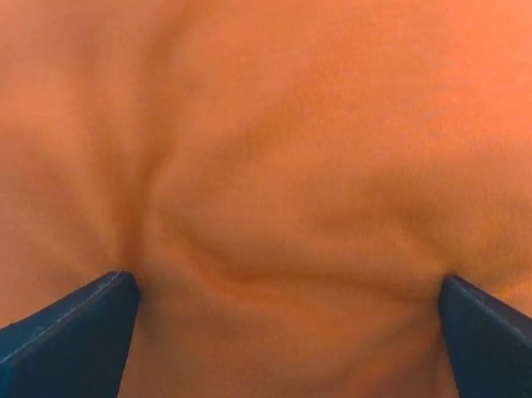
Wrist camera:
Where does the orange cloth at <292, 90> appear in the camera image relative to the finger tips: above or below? Above.
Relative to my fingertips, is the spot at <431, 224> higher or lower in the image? Higher.
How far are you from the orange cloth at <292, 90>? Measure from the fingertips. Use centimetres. 4.9 cm.
